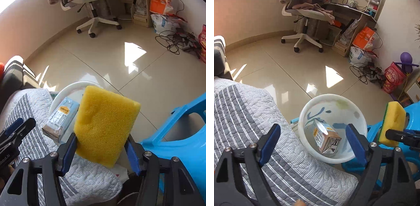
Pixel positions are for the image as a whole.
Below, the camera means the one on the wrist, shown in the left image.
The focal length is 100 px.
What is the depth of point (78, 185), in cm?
20.8
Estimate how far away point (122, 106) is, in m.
0.093
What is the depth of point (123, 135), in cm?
9.6
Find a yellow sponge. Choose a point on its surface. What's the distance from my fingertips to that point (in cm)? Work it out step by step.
Where the fingertips would meet: pixel (101, 136), depth: about 12.9 cm
Yellow sponge: pixel (106, 123), depth: about 9.7 cm
Forward = object depth - fingertip depth = 9.7 - 12.9 = -3.2 cm
Right of the fingertips: about 0.5 cm
Down from the fingertips: about -2.3 cm
Straight-line distance = sqrt(forward^2 + right^2 + down^2) = sqrt((-3.2)^2 + 0.5^2 + (-2.3)^2) = 4.0 cm
